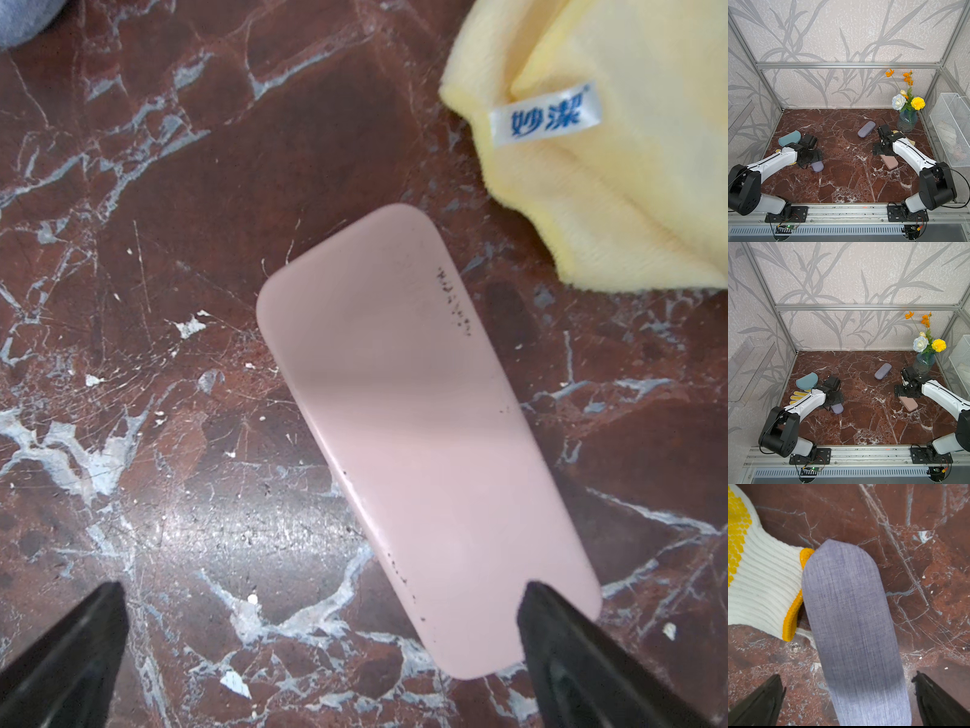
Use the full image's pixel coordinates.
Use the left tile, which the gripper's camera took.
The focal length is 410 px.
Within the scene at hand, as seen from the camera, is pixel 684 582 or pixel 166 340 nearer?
pixel 166 340

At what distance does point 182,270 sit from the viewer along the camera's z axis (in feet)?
0.537

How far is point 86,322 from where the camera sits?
165 millimetres

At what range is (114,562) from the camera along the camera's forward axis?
0.181 meters

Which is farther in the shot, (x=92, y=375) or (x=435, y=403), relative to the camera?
(x=92, y=375)

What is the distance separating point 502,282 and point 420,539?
0.099 meters

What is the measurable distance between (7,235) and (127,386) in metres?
0.077

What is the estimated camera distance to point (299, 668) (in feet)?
0.630

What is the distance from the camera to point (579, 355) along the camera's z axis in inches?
6.95

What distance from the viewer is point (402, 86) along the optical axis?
15.8 centimetres

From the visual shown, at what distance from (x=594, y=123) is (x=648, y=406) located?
0.107m

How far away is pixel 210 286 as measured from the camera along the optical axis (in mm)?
165

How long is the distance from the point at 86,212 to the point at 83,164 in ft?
0.058

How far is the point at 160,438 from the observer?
0.569ft

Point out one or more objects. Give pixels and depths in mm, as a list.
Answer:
- desk [3,315]: 163 mm
- pink case [426,440]: 147 mm
- yellow cloth [698,190]: 144 mm

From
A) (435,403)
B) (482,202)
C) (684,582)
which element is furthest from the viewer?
(684,582)

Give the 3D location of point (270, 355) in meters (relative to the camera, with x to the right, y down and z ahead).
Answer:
(-0.040, -0.003, 0.171)

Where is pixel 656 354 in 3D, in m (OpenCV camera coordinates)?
(0.117, -0.004, 0.178)
